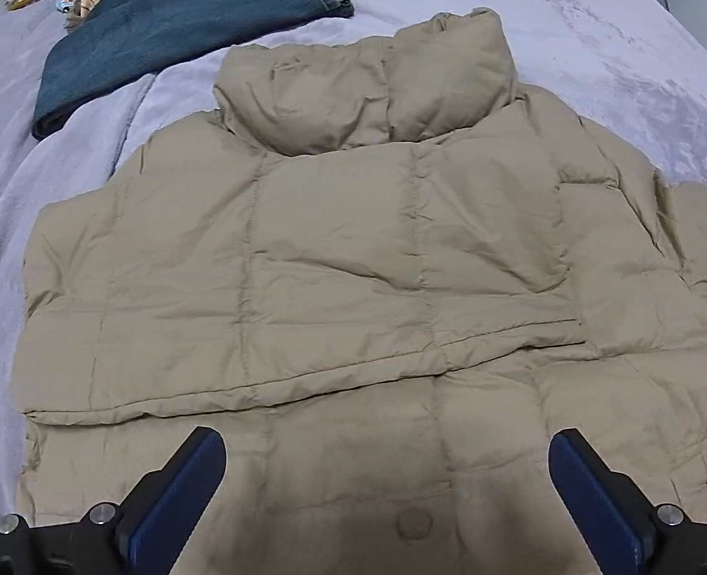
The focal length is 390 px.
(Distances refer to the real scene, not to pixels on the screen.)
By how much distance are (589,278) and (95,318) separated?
30.9 centimetres

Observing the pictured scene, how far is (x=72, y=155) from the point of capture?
317 millimetres

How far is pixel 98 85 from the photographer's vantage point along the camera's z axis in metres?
0.35

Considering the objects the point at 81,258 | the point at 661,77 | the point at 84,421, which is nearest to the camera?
the point at 84,421

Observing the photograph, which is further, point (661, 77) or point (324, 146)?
point (661, 77)

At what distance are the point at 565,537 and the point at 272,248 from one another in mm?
225

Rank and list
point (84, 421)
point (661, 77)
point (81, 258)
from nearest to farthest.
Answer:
1. point (84, 421)
2. point (81, 258)
3. point (661, 77)

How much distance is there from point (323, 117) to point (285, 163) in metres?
0.04

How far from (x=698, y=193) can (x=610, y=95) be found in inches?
5.90

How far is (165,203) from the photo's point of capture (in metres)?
0.24

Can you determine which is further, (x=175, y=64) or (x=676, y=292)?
(x=175, y=64)

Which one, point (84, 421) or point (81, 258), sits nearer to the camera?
point (84, 421)

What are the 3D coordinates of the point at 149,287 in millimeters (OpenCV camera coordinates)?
(-126, -2, 221)

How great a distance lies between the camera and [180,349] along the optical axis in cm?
20.5

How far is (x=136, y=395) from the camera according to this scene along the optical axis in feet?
0.63

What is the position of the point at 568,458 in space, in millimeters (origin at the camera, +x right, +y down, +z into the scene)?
(57, 45, 86)

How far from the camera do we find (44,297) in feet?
0.70

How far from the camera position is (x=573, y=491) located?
81 mm

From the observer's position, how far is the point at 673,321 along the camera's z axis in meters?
0.19

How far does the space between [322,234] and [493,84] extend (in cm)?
16.2

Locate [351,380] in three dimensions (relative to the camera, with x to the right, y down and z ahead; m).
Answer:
(-0.001, 0.047, 0.196)

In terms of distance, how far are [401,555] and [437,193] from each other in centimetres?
20.6

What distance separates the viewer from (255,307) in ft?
0.71
